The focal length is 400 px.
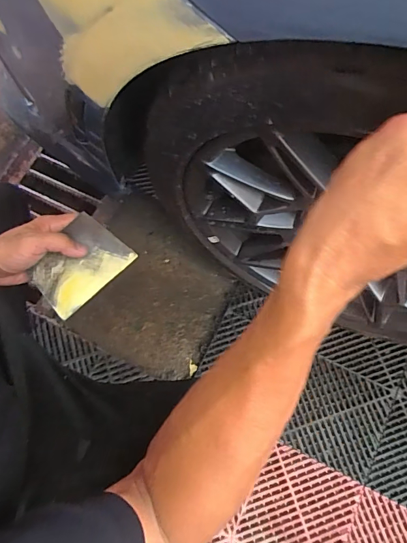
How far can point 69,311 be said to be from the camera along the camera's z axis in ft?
1.678

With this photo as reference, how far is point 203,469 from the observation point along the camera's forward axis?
264 mm

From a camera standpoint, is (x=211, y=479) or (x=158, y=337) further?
(x=158, y=337)

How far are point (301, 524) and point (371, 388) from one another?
1.004 feet

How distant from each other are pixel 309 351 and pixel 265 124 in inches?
10.58

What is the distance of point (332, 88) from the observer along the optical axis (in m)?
0.345

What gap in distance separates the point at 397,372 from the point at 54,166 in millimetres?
971

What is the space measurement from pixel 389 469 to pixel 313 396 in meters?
0.201

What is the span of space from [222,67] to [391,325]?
0.572m

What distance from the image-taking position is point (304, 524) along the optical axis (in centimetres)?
78.4

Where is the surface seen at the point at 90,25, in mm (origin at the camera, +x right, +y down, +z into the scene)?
(-106, -232, 379)

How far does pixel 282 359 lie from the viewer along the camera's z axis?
241 millimetres

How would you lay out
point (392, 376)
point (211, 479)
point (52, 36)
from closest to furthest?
1. point (211, 479)
2. point (52, 36)
3. point (392, 376)

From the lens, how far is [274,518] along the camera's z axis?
793 millimetres

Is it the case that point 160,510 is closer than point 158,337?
Yes

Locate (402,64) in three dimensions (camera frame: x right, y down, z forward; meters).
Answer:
(0.149, -0.155, 0.303)

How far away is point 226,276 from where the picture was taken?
0.950 metres

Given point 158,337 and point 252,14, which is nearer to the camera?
point 252,14

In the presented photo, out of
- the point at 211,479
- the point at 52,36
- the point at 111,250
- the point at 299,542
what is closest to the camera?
the point at 211,479

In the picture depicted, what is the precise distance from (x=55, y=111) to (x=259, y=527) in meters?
0.838

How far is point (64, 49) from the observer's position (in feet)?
1.446

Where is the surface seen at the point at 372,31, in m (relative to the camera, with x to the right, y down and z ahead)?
(0.106, -0.150, 0.253)

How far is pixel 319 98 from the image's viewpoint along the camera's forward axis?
0.359 meters
